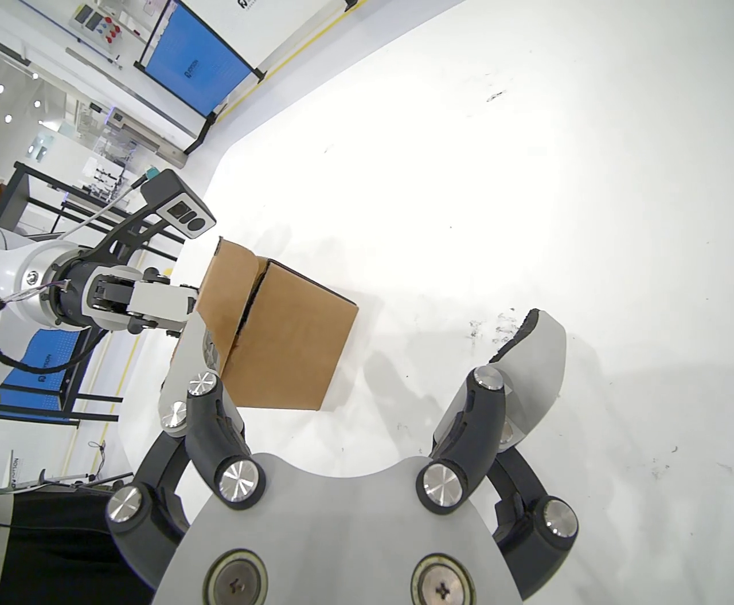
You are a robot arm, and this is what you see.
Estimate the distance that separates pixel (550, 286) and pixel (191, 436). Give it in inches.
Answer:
6.1
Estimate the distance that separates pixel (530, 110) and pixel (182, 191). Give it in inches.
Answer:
10.6
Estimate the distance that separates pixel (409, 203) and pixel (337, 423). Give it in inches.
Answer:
6.5
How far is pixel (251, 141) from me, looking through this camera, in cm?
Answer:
47.8
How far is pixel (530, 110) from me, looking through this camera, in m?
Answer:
0.161
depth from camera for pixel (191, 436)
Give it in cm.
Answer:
7.1
